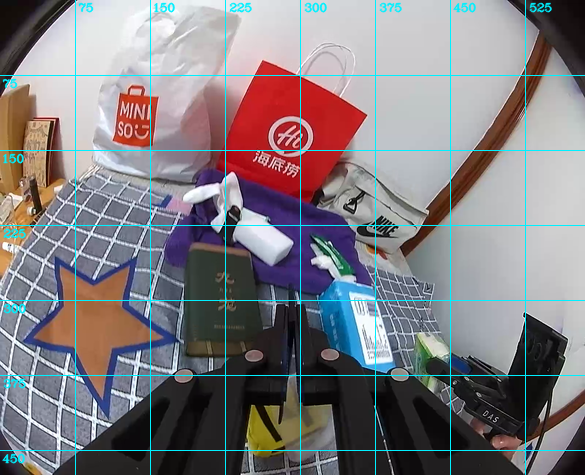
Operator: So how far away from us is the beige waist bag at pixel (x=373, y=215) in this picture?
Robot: 52.5 centimeters
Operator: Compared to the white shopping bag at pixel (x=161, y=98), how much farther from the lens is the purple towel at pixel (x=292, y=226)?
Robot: 23.9 centimeters
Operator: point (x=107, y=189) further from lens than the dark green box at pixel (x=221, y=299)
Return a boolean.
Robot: true
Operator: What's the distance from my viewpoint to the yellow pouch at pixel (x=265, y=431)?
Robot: 17.1 centimeters
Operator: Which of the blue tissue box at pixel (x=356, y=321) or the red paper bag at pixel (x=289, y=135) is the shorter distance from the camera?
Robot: the blue tissue box
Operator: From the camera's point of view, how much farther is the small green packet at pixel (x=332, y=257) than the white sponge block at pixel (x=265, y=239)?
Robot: 9.9 centimeters
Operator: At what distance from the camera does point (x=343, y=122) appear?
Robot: 37.2 centimeters
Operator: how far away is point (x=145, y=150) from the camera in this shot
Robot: 28.6 centimeters
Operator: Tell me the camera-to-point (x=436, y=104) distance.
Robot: 43.0 centimeters
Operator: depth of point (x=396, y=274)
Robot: 58.0 centimeters
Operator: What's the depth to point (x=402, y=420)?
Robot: 4.2 centimeters
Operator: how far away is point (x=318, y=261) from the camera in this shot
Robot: 41.1 centimeters
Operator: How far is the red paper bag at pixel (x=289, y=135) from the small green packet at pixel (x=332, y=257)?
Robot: 25.0 centimeters
